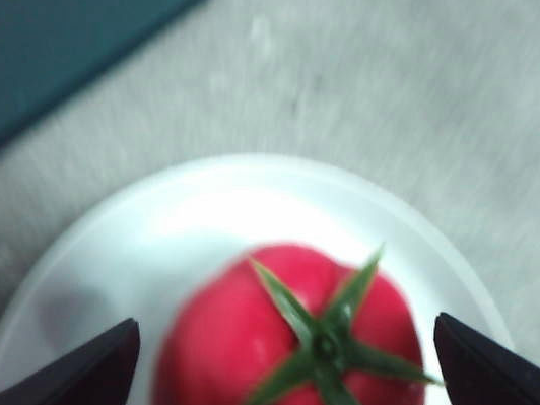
Q: What is the depth value of the point at (x=513, y=283), in millimeters?
A: 217
Q: What is the depth value of the plate at (x=211, y=207), in millimeters?
A: 198
Q: What is the depth value of the tomato at (x=291, y=370), in millimeters?
A: 110
Q: What is the depth value of the point at (x=434, y=365), in millimeters?
A: 186
Q: What is the depth value of the point at (x=395, y=30), in millimeters?
A: 287
Q: What is the depth value of the point at (x=429, y=188), in millimeters?
A: 234
Q: What's the distance from my viewpoint to the point at (x=72, y=218), in millimeters?
A: 193
Q: Estimate how far from the lens the point at (x=499, y=153) is. I need it in millimeters.
A: 255
